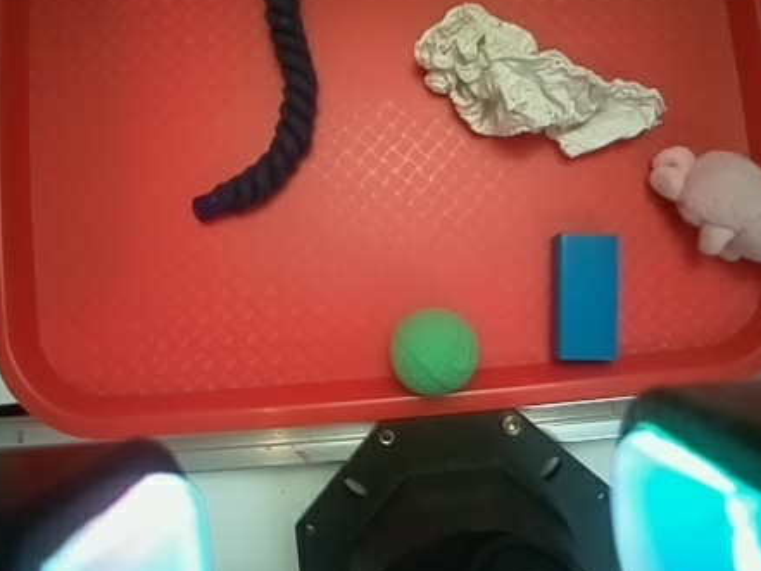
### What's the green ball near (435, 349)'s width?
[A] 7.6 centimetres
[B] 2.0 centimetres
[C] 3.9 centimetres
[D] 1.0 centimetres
C

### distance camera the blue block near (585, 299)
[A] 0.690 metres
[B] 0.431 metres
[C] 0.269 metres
C

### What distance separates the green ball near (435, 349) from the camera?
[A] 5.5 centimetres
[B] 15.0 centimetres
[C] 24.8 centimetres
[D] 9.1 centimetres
C

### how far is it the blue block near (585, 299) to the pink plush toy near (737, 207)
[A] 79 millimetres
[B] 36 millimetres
A

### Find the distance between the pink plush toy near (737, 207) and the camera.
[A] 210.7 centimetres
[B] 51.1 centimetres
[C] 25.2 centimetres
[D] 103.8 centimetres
C

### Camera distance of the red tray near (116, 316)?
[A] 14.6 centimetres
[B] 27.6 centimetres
B

